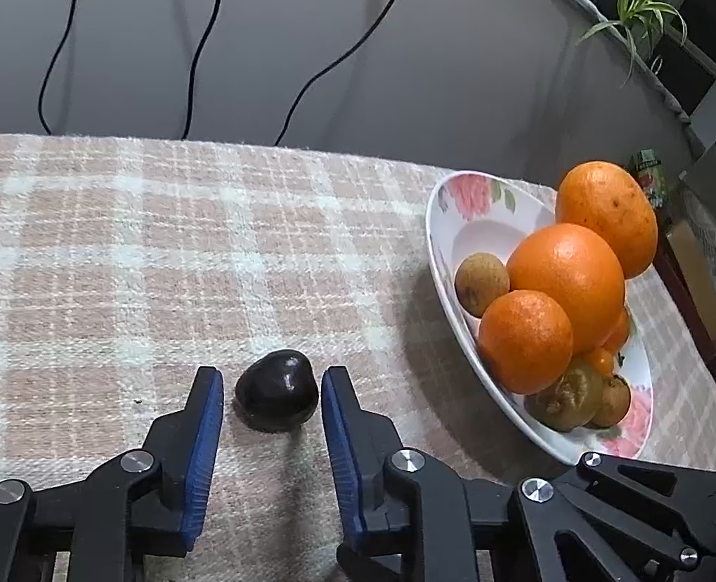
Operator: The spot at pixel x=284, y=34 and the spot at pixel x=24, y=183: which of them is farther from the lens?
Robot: spot at pixel x=284, y=34
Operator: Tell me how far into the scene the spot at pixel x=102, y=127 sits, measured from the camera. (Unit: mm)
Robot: 334
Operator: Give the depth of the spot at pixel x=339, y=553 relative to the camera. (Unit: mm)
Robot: 118
